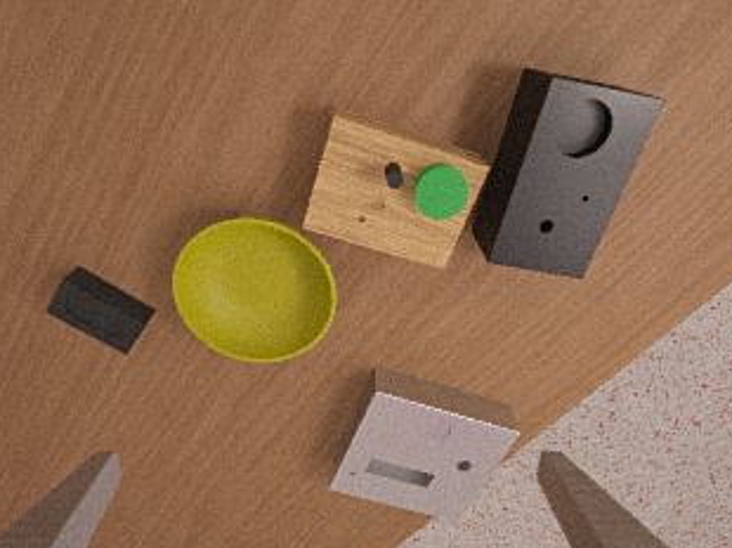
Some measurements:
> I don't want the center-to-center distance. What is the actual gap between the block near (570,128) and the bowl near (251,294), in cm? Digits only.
10.6
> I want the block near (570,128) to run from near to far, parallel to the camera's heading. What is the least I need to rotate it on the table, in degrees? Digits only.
13
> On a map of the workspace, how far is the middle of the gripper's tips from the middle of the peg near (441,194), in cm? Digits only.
6.1
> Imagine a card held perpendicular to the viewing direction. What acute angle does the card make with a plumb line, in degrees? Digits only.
63
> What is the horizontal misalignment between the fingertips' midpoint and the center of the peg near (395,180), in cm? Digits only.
2.8
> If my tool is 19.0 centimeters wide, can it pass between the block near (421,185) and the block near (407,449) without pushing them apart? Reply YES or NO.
NO
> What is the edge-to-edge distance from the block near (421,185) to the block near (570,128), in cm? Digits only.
1.2
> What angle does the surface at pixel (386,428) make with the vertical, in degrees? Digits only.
90
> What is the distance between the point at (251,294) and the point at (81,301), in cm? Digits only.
13.1
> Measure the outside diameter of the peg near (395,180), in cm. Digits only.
1.1
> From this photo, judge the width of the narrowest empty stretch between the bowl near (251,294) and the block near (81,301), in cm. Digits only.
4.0
